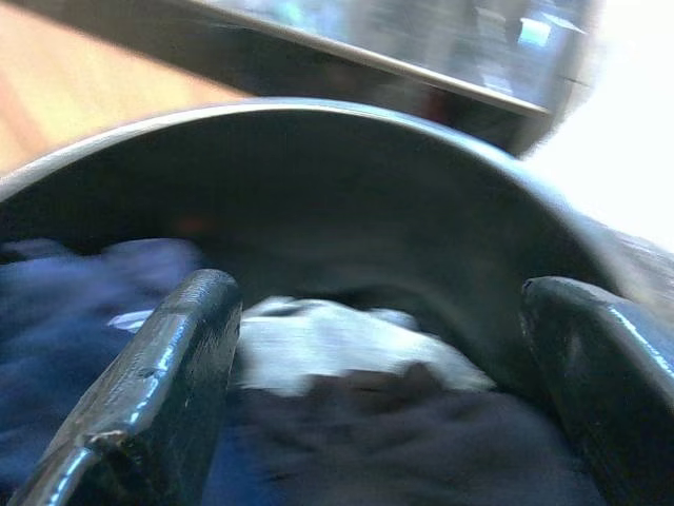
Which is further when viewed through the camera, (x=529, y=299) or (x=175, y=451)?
(x=529, y=299)

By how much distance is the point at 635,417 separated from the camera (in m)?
0.065

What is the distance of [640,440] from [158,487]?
0.233 ft

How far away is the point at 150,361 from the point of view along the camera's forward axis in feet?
0.209

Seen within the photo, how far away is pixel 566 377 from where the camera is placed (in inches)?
3.31

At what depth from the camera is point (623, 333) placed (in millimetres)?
69

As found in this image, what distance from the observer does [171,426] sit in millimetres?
62

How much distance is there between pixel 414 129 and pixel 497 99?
17.8cm

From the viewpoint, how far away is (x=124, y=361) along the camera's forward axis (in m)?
0.066

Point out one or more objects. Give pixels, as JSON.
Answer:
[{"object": "dark clothes", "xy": [348, 422]}]

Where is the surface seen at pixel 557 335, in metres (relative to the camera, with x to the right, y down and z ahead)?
(0.043, 0.017, 0.087)

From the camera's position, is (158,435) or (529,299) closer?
(158,435)

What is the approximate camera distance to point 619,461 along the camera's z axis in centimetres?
6.9

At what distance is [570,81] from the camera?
0.319m

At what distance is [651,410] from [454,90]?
0.364m

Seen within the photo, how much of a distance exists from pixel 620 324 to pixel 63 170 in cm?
21.5

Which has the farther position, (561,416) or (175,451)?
(561,416)

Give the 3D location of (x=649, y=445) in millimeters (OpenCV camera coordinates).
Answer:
(46, 29, 64)
